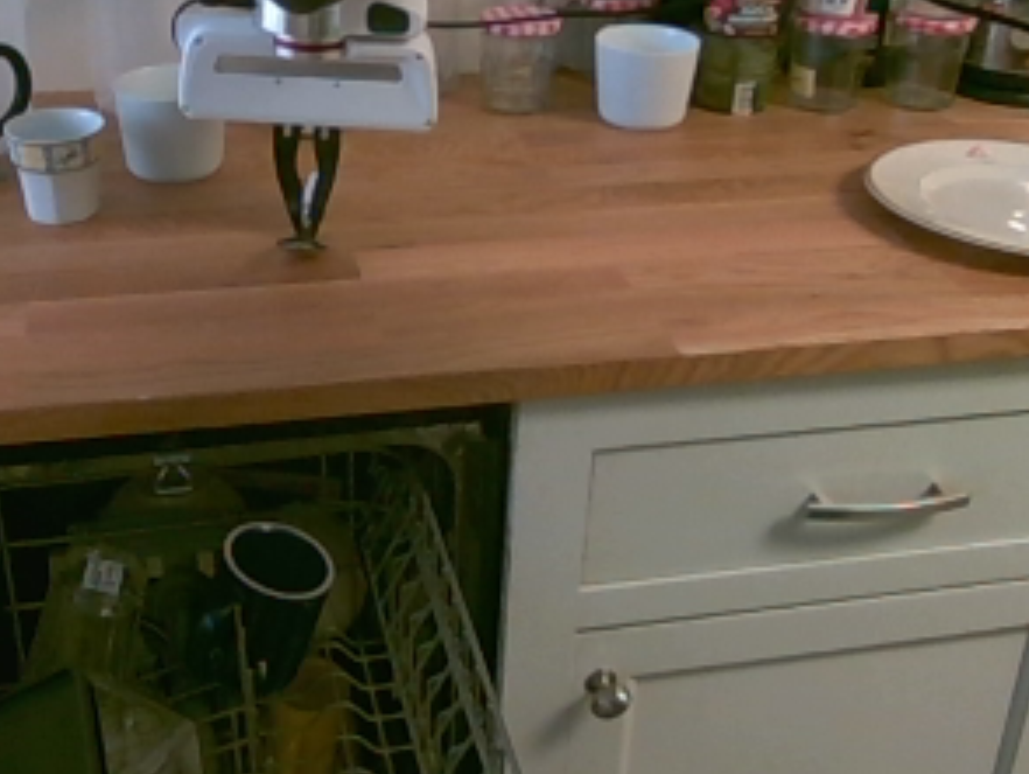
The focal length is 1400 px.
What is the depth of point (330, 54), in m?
1.043
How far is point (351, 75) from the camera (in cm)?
105.9
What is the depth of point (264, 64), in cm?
106.1
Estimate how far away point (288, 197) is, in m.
1.114
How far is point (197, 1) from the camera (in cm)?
105.3
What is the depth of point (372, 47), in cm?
103.4
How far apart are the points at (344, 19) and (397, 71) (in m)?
0.064
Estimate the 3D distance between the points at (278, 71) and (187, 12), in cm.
8.2
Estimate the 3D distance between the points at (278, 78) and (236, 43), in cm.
4.1
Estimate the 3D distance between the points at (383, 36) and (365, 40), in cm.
1.5
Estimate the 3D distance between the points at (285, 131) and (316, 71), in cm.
5.7
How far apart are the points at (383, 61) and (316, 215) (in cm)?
14.2
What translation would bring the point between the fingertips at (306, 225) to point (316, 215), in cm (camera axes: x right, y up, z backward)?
0.9, 0.8, 1.8
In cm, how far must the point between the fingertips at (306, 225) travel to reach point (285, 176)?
5.2
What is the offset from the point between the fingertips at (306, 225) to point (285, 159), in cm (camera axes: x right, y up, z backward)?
-1.5, 5.2, 3.8
